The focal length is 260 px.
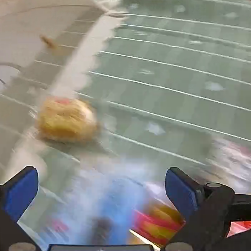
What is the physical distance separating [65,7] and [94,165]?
35.9 cm

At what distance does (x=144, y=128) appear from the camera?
31.9cm

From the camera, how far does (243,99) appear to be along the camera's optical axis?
327 mm

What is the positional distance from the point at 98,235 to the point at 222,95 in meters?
0.231

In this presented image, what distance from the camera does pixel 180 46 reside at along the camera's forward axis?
0.409 meters

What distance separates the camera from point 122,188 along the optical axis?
0.273 meters

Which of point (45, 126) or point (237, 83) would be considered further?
point (237, 83)

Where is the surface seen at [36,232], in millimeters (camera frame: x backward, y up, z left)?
(-249, -113, 90)

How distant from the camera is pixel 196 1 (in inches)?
17.93

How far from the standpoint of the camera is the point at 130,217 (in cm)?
25.1

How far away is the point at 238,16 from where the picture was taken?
42.5 centimetres

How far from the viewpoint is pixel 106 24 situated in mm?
477

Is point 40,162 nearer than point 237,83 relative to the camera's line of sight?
Yes

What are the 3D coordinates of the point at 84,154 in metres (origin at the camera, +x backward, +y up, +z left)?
(-0.306, -0.034, 0.048)

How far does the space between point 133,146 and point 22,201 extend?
0.206 metres

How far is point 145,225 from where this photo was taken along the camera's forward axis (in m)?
0.225

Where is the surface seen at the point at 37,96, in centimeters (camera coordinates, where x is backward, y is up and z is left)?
(-37.9, 4.2, 13.0)

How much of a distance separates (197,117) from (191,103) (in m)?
0.025

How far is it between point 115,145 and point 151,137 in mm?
43

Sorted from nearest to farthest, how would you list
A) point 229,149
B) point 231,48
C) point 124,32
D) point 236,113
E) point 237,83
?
point 229,149 < point 236,113 < point 237,83 < point 231,48 < point 124,32

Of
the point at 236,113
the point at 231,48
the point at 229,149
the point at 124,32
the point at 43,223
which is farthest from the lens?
the point at 124,32

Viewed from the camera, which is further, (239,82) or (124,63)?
(124,63)

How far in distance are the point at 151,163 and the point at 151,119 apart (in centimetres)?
6.2
